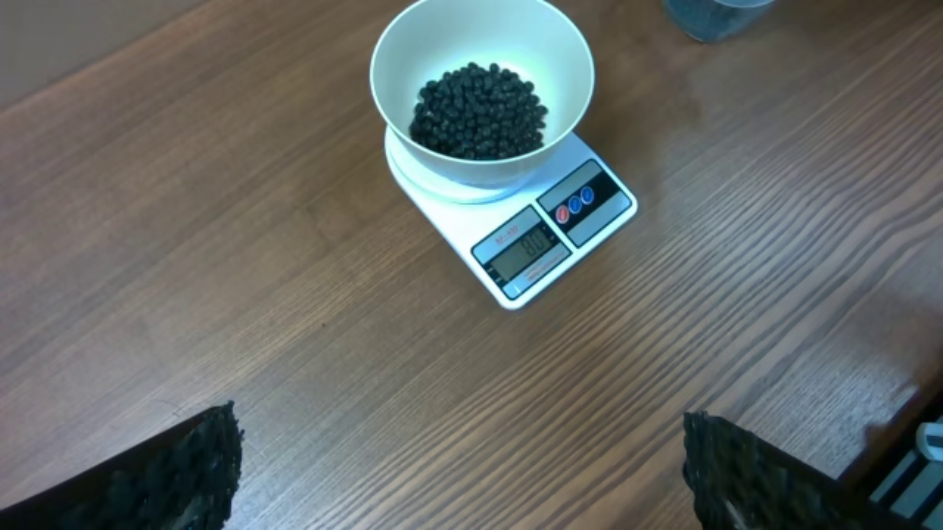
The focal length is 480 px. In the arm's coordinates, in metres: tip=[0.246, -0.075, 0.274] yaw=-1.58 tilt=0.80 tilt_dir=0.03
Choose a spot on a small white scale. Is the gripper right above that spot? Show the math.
Small white scale: pixel (525, 228)
Going straight down, the gripper lands at: (482, 435)
Error right in the picture: about 0.035 m
Error up in the picture: about 0.162 m
Picture right, in the arm's axes = (cos(yaw), sin(yaw)) = (cos(-1.58), sin(-1.58)) = (-0.009, -1.000)
Picture up, in the arm's axes = (-sin(yaw), cos(yaw)) = (1.000, -0.009)
Move = error right * picture right + error up * picture up = 0.035 * (-0.009, -1.000) + 0.162 * (1.000, -0.009) = (0.162, -0.036) m
Target = tip + move = (0.246, -0.075) + (0.162, -0.036) = (0.408, -0.111) m
Length of the move = sqrt(0.162^2 + (-0.036)^2) = 0.166 m
Lined up (within 0.02 m)? 0.166 >= 0.02, so no
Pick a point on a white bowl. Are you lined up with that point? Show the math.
White bowl: pixel (516, 34)
Going straight down, the gripper lands at: (482, 435)
Error right in the picture: about 0.028 m
Error up in the picture: about 0.320 m
Picture right, in the arm's axes = (cos(yaw), sin(yaw)) = (cos(-1.58), sin(-1.58)) = (-0.009, -1.000)
Picture up, in the arm's axes = (-sin(yaw), cos(yaw)) = (1.000, -0.009)
Move = error right * picture right + error up * picture up = 0.028 * (-0.009, -1.000) + 0.320 * (1.000, -0.009) = (0.320, -0.031) m
Target = tip + move = (0.246, -0.075) + (0.320, -0.031) = (0.566, -0.106) m
Length of the move = sqrt(0.320^2 + (-0.031)^2) = 0.321 m
Lined up (within 0.02 m)? 0.321 >= 0.02, so no
